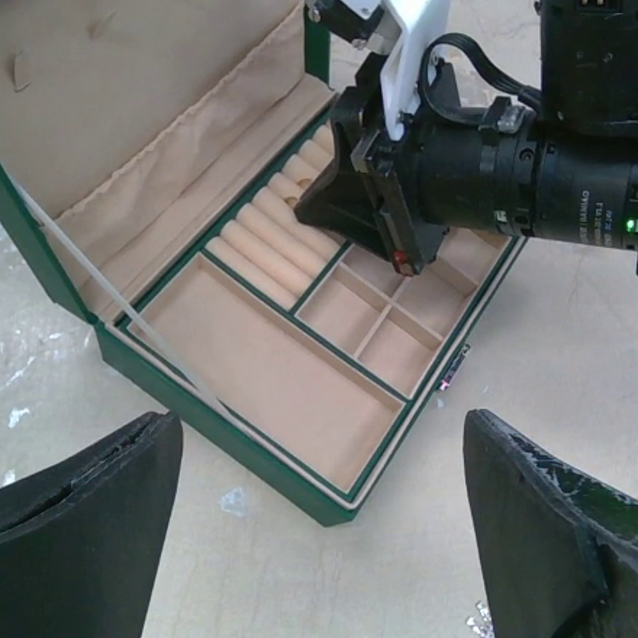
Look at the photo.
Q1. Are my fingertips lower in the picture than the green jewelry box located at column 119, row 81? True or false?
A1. true

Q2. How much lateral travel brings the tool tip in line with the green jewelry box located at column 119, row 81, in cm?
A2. left by 10 cm

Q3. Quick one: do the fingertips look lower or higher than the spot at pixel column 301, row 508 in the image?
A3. higher

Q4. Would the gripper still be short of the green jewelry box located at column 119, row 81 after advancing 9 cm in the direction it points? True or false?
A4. true

